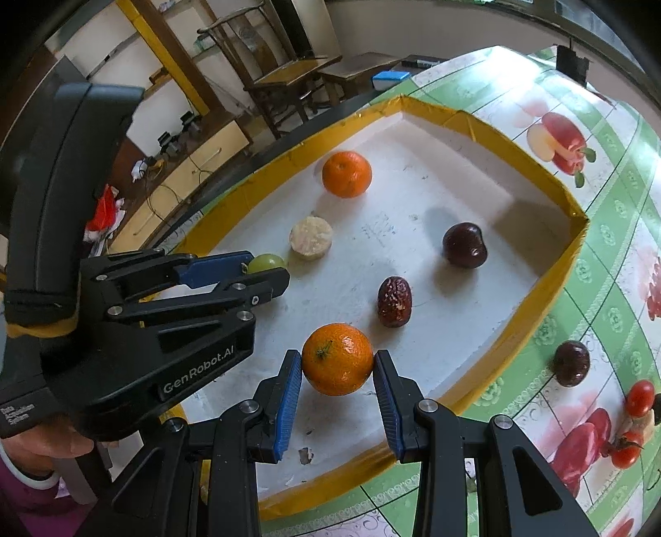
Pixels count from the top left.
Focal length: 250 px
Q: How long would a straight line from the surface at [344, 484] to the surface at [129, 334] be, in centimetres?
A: 10.6 cm
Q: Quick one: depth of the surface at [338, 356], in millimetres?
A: 110 mm
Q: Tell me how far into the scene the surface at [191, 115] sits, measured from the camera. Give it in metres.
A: 1.201 m
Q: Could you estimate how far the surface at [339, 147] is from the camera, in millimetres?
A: 191 mm
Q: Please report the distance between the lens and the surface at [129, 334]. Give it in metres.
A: 0.064 m
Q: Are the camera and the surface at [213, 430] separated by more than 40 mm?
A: yep
